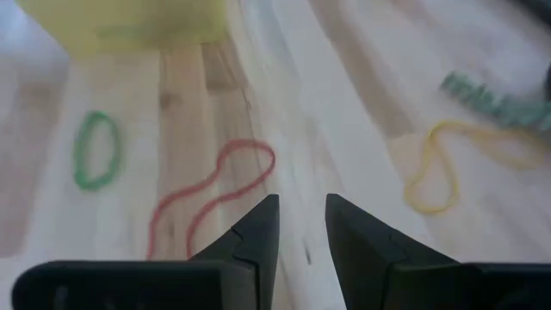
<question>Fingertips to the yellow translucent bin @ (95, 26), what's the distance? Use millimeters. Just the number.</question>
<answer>281</answer>
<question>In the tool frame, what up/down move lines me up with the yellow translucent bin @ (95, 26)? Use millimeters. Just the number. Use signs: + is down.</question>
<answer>-79</answer>
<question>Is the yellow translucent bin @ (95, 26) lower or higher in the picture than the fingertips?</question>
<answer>higher</answer>
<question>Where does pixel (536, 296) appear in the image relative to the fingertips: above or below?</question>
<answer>below</answer>
